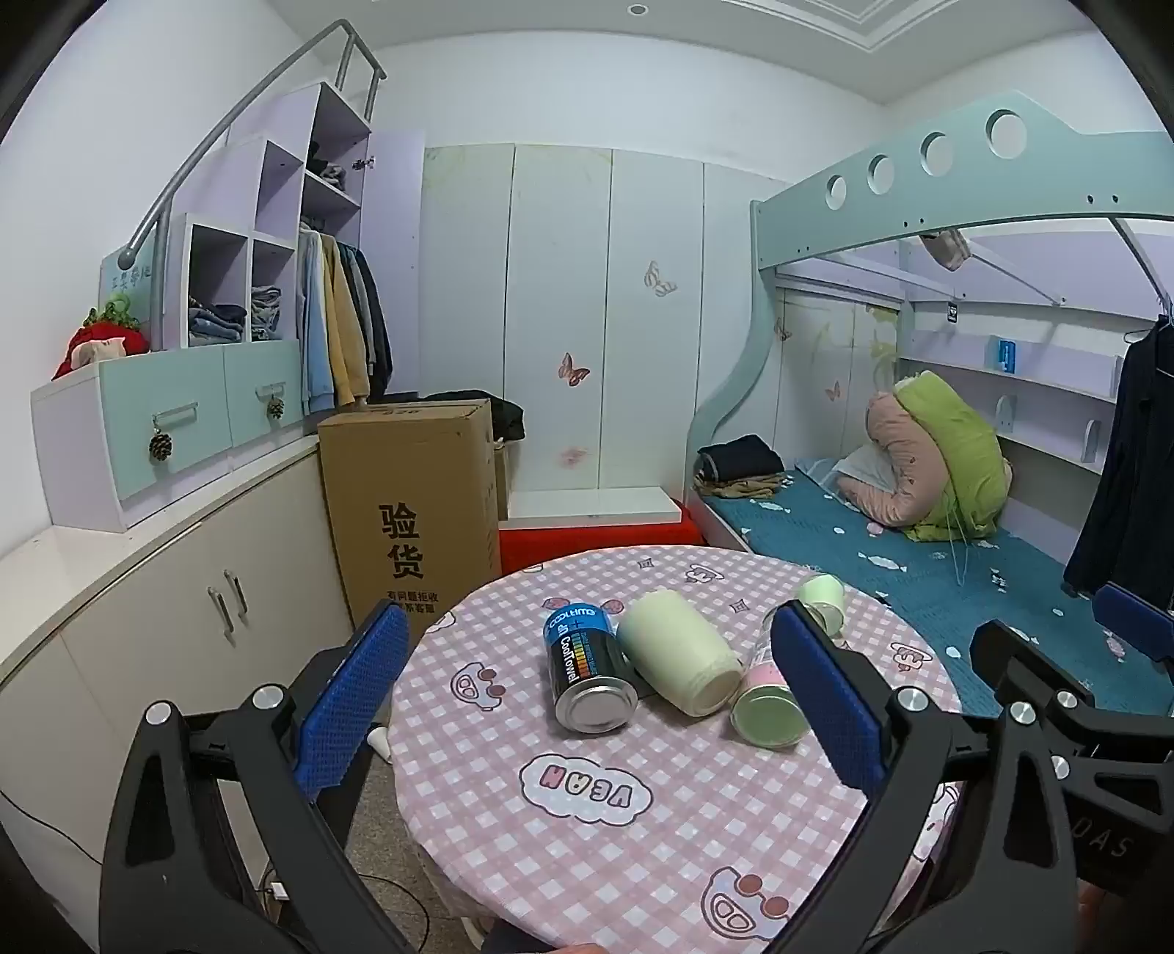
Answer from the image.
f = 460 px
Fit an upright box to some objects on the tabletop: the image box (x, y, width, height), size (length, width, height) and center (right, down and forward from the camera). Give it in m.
black cylindrical can: [544, 603, 94, 131]; [0.097, 0.061, 0.065]; [-0.001, 0.169, 0.361] m

